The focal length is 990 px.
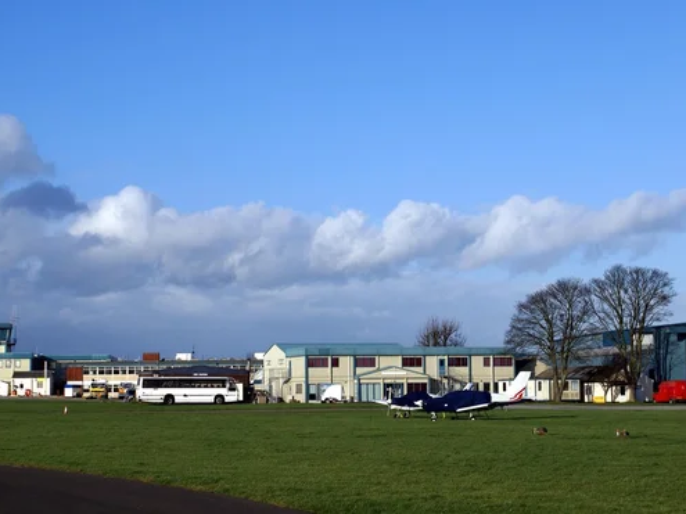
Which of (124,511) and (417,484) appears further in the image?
(417,484)

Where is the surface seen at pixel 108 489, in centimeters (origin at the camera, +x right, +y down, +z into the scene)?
(-505, 503, 2122)

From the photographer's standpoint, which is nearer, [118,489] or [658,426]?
[118,489]

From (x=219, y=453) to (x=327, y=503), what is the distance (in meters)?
11.6

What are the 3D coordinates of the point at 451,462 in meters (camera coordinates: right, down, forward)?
(2.99, 5.67, 27.30)

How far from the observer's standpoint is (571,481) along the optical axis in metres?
22.4

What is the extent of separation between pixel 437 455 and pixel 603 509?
11.6 meters

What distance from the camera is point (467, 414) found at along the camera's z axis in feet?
200

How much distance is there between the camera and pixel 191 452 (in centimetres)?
3068

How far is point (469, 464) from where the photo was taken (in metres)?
26.5

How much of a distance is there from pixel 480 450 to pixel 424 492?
10823 mm

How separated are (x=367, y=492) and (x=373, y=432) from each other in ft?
66.1

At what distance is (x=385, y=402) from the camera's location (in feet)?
235

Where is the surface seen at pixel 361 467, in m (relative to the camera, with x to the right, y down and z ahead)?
(0.47, 5.47, 25.62)

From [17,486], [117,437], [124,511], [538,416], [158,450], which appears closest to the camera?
[124,511]

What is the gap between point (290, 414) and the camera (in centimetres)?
6265

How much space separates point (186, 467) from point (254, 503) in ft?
22.7

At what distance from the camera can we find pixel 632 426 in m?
46.0

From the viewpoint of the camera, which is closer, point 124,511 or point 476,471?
point 124,511

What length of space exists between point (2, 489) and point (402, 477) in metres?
9.08

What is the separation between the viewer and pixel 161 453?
99.1 feet

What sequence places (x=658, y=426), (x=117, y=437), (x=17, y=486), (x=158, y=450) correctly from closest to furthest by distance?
(x=17, y=486) < (x=158, y=450) < (x=117, y=437) < (x=658, y=426)

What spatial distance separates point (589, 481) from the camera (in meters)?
22.4
